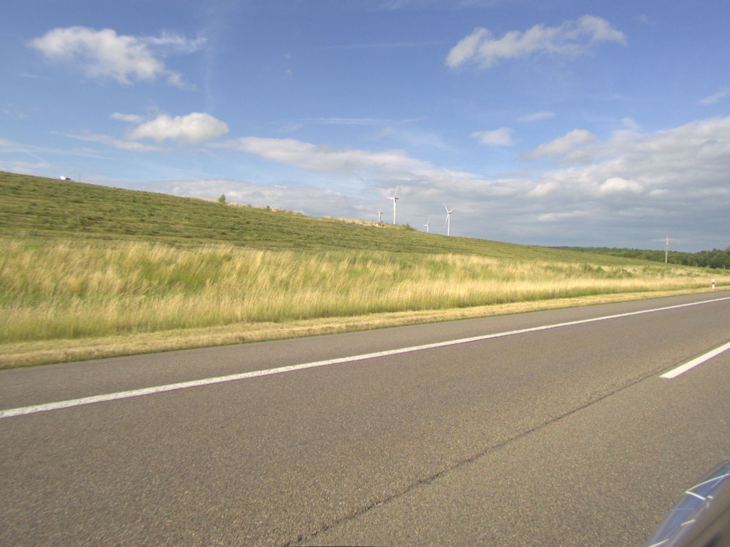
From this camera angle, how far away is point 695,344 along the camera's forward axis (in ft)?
31.9

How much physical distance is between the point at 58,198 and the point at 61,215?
11.6m

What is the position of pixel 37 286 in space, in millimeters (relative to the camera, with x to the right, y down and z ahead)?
(-11944, 483, 15797)

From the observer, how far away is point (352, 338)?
406 inches

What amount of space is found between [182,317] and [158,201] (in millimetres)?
49591

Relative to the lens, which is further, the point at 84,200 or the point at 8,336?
the point at 84,200

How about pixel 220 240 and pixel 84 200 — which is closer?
pixel 220 240

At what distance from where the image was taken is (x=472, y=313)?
1601 cm

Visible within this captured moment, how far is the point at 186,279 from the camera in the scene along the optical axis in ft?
67.7

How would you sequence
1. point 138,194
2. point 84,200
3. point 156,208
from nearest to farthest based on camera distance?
point 84,200 → point 156,208 → point 138,194

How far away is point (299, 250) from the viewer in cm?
3898

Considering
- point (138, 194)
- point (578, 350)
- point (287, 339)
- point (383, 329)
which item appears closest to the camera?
point (578, 350)

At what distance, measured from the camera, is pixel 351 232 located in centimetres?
6892

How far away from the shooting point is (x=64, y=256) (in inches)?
773

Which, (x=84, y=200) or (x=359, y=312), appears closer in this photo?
(x=359, y=312)

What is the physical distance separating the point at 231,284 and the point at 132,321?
724 cm

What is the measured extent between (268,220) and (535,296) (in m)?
43.8

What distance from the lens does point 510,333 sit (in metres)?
11.1

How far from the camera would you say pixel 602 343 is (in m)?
9.65

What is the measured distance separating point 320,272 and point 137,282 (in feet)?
34.7

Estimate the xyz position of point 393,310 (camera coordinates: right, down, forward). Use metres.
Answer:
(1.04, 1.34, 17.19)

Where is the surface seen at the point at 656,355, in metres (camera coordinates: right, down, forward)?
(5.15, 1.39, 8.40)

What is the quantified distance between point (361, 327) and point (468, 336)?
290cm
